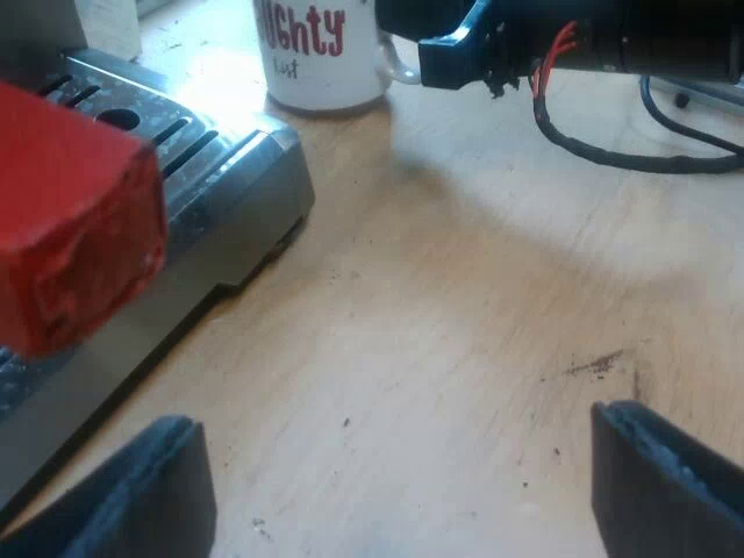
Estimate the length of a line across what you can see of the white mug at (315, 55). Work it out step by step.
True span ≈ 7.8 cm
Endpoints: (262, 55), (398, 55)
Span in the image = 398 − 262 = 136 px
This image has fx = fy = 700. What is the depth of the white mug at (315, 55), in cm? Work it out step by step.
Distance from the camera = focal length × true span / span in the image = 700 × 7.8 / 136 = 40.1 cm
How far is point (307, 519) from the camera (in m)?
0.247
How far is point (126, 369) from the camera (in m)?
0.253
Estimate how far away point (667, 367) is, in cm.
31.3
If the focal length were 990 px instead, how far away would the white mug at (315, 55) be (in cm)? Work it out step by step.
Distance from the camera = focal length × true span / span in the image = 990 × 7.8 / 136 = 56.8 cm
